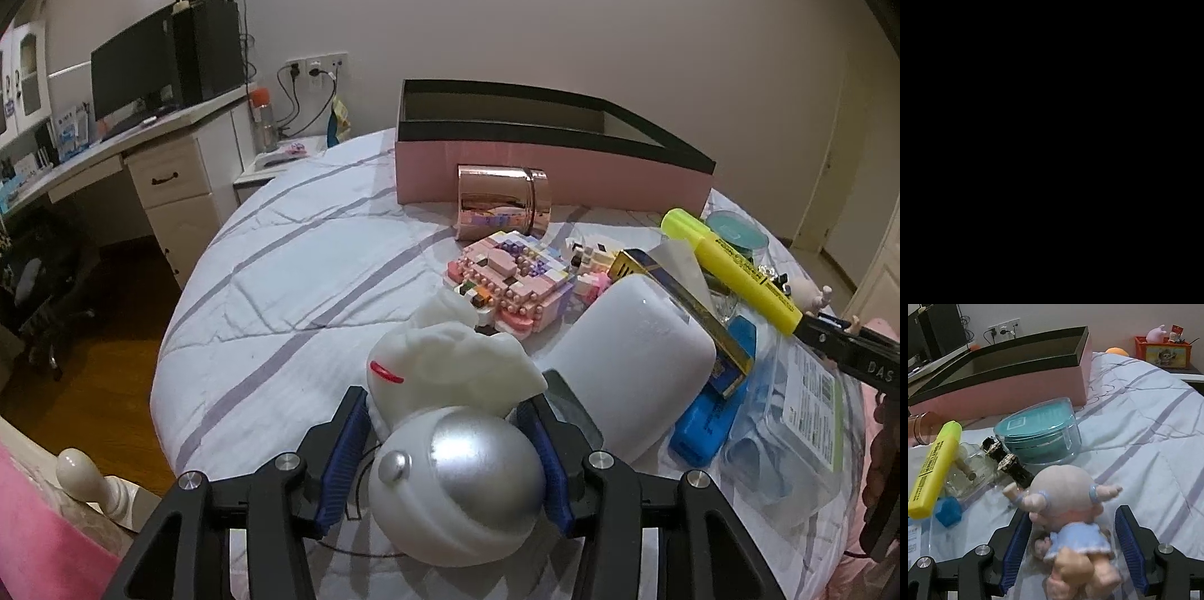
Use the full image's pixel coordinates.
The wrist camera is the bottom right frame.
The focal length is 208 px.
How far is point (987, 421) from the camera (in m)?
0.236
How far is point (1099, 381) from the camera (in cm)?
26.3
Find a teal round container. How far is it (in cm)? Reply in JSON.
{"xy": [1040, 433], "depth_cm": 14.3}
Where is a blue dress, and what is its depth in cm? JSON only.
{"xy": [1081, 538], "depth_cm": 8.6}
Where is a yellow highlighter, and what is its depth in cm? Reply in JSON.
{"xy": [934, 470], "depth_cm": 11.7}
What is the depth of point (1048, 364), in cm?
19.5
